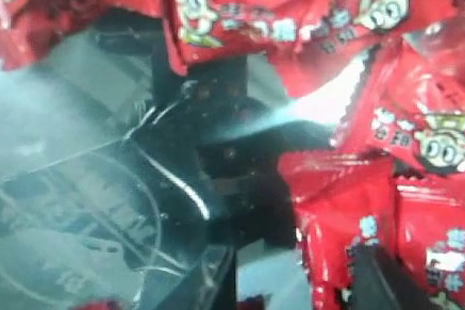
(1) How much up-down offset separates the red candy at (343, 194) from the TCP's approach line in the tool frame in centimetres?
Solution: up by 2cm
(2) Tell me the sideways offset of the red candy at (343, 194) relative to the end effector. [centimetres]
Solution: right by 1cm
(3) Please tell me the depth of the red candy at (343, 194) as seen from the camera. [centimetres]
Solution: 11cm
